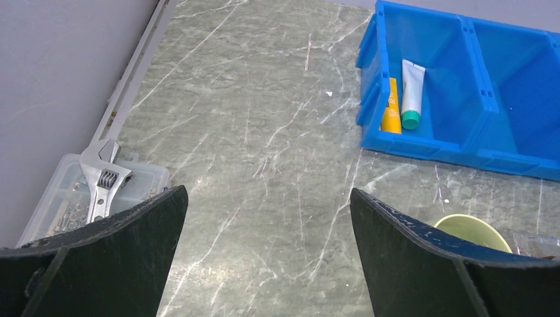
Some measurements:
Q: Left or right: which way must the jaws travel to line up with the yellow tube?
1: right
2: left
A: 1
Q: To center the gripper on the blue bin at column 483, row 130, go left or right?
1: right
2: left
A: 1
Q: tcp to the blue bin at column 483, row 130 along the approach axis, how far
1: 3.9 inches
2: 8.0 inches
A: 2
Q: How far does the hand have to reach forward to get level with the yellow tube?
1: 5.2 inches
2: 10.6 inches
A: 2
